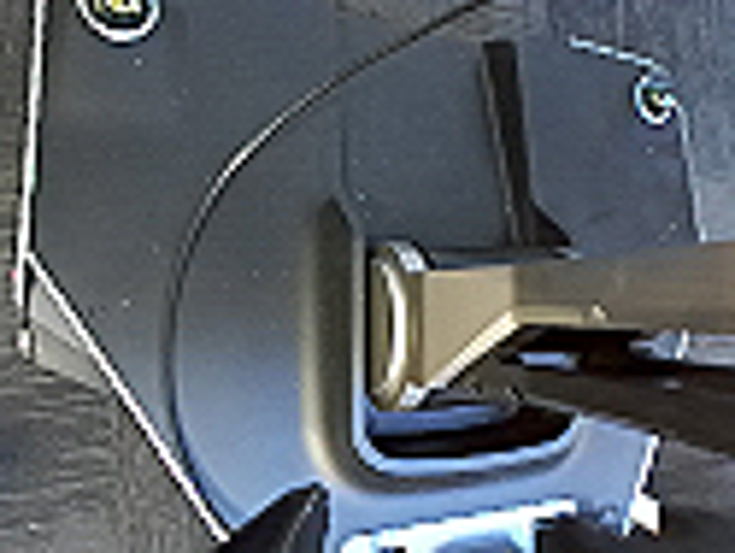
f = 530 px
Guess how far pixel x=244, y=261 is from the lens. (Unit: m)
About 0.406m from the camera.

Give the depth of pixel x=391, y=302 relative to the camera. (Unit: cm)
Roughly 35.8cm.

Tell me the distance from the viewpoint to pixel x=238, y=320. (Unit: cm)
It's roughly 39.6cm from the lens.

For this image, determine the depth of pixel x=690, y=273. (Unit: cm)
About 18.3cm from the camera.

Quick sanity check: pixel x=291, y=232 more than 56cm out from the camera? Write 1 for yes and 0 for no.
0

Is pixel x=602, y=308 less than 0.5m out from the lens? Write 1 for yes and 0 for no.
1

